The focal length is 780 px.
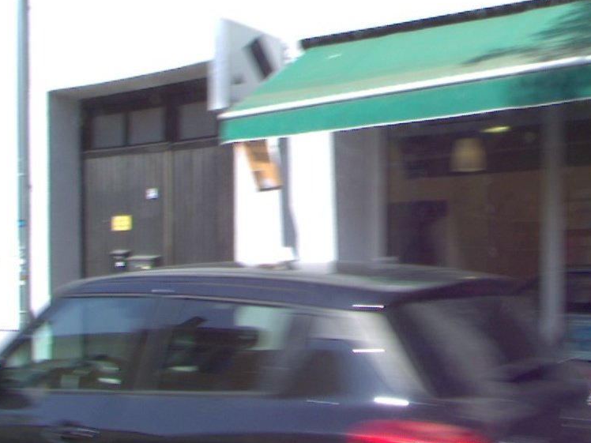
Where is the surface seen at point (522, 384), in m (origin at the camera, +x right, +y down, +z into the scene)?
(0.81, 0.56, 2.66)

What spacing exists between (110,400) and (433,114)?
7.66 ft

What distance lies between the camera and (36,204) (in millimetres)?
9296

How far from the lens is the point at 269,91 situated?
674 centimetres

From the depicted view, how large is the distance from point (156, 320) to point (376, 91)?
8.34 ft

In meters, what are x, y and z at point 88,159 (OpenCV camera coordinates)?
(-2.30, -0.65, 9.41)

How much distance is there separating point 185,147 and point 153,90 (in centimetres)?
77

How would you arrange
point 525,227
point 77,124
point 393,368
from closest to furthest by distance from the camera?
point 393,368, point 77,124, point 525,227

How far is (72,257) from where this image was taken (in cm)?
932

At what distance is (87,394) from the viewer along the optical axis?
3.93m

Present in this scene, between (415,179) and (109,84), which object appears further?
(109,84)

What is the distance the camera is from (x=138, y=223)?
8.86 meters

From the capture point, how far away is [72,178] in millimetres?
9358

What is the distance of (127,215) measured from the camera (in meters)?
9.02

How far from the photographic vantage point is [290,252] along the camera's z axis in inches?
270

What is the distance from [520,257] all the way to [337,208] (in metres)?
4.14

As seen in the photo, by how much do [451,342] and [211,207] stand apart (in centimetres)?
552

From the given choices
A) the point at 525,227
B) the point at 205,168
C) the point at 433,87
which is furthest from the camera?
the point at 525,227

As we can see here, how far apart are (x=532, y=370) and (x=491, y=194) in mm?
7765

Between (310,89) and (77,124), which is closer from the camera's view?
(310,89)

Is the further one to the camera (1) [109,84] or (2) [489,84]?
(1) [109,84]

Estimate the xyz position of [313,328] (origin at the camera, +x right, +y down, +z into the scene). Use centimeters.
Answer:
(6, 35, 262)

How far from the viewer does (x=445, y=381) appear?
272cm
